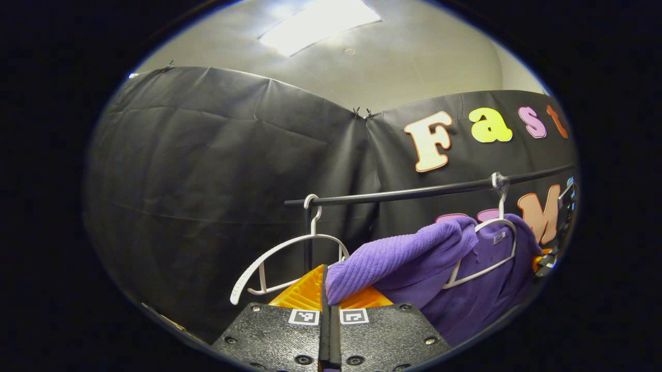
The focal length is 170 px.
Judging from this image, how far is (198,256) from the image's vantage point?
0.293 metres

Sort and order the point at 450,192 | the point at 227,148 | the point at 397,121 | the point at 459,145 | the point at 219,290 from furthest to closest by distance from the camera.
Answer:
the point at 397,121 > the point at 459,145 > the point at 227,148 > the point at 219,290 > the point at 450,192

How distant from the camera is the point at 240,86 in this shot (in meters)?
0.477

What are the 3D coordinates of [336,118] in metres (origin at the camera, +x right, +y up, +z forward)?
(0.035, 0.439, 0.837)

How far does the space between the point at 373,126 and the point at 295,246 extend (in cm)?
95.7

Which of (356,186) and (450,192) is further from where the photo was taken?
(356,186)

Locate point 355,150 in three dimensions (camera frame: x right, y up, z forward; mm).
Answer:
(133, 231, 853)

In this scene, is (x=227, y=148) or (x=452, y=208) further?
(x=452, y=208)

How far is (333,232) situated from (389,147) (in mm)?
631

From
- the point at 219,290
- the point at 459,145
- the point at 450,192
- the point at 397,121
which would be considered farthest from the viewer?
the point at 397,121

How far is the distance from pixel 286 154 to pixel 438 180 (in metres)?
0.652

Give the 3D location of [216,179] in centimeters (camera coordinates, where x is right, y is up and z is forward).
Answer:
(-31.2, 3.0, 37.7)

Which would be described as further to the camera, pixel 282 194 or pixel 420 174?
pixel 420 174

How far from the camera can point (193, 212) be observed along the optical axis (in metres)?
0.313

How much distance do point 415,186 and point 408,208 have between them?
121 mm

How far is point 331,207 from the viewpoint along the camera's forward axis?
0.623 metres

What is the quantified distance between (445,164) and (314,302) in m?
0.778

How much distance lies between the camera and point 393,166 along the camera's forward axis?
0.836 meters

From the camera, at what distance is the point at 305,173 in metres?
0.592

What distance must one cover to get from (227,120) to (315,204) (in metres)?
0.449

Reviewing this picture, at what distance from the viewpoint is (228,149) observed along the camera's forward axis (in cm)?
41.6

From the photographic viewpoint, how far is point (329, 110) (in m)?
0.812

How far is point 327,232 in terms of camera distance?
58.0 cm
